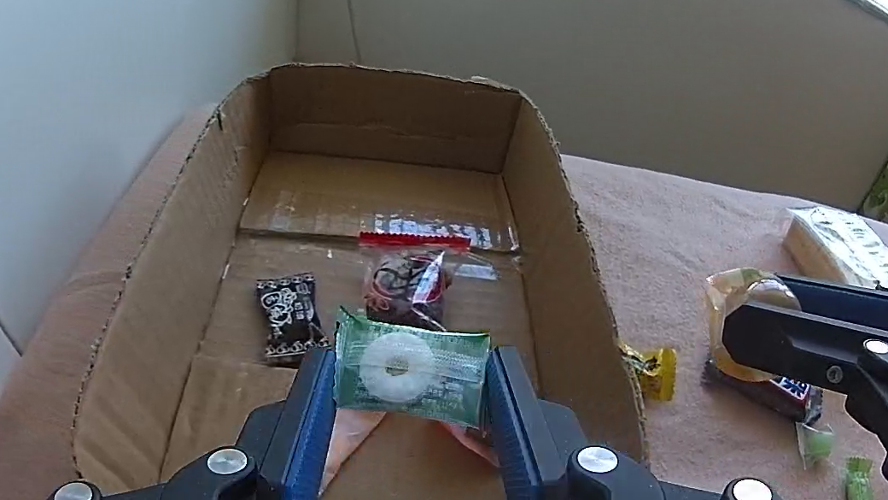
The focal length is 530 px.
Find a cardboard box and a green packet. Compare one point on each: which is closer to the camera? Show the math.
Cardboard box: at (310, 157), depth ≈ 33.2 cm
Green packet: at (429, 373), depth ≈ 12.1 cm
Depths: 12.1 < 33.2
Answer: green packet
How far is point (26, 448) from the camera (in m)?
0.164
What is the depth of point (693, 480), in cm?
19.5
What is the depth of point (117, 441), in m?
0.143
